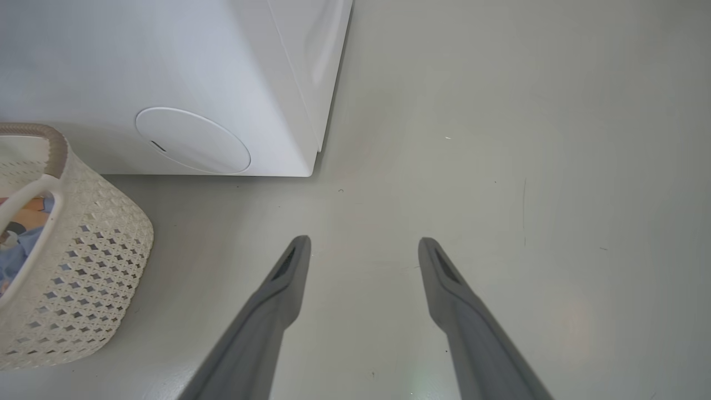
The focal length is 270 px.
The segment joining the basket seen at [83, 250] and the white washing machine seen at [111, 56] has a length of 0.168 meters.
The camera is separated from the white washing machine seen at [111, 56] by 0.178 meters.
The camera is separated from the basket seen at [83, 250] by 0.227 meters.
Relative to the camera, the round white hatch seen at [191, 140] sits at a depth of 0.260 meters.
Ranking the spot at [560, 60] and the spot at [182, 356] by depth, the farther comes out as the spot at [560, 60].
The z-distance from the camera to the spot at [634, 300] is 0.228 meters.
